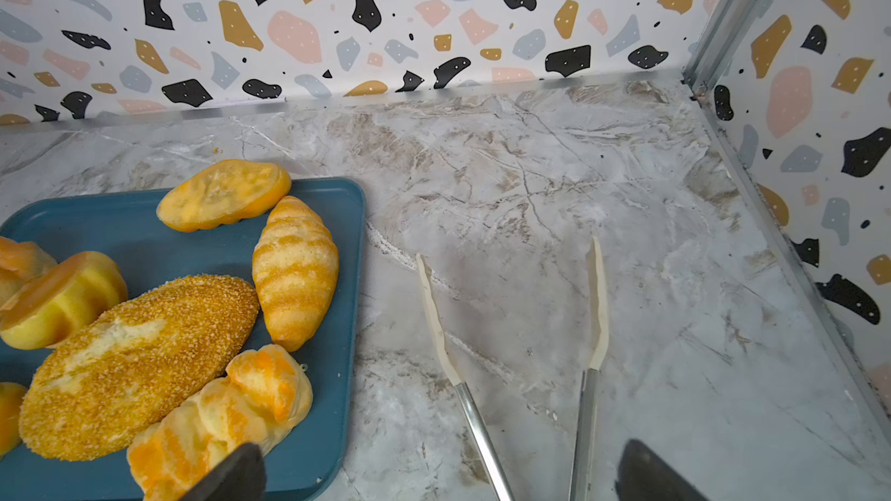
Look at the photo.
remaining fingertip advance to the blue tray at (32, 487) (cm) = 11
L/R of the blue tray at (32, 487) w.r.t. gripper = left
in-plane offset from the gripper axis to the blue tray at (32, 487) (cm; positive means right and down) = -29, 17
